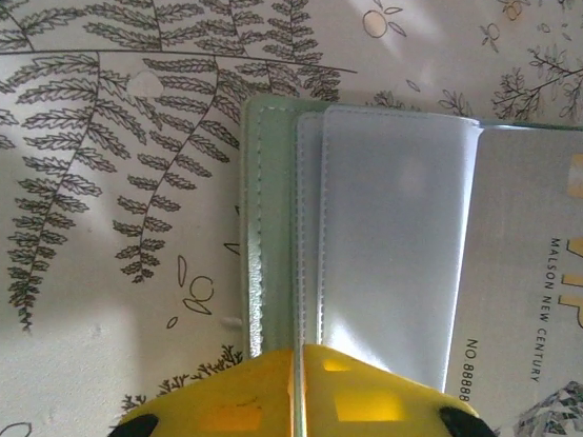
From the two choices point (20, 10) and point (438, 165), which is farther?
point (438, 165)

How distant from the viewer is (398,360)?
0.362 feet

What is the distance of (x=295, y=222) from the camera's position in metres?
0.097

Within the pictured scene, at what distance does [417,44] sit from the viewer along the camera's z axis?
12.4 cm

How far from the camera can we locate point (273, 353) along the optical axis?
3.42 inches

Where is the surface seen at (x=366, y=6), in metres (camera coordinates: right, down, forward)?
(0.021, -0.060, 0.115)

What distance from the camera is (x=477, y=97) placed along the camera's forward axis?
137 millimetres

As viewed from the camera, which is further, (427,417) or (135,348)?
(135,348)

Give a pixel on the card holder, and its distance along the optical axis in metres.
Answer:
(272, 237), 0.096 metres

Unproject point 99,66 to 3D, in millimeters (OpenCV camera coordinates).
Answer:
(-40, -32, 84)

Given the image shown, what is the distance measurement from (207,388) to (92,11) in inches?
3.08

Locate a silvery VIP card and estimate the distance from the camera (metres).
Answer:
[550, 280], 0.107 metres

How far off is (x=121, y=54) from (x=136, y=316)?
0.056 m

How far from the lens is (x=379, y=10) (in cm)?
11.7

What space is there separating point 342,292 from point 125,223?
0.053 metres

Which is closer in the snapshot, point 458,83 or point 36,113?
point 36,113

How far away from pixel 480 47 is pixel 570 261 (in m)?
0.076

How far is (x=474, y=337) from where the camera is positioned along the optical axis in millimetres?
114

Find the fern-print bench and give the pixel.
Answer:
(109, 280)

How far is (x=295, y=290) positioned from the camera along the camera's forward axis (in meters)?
0.098
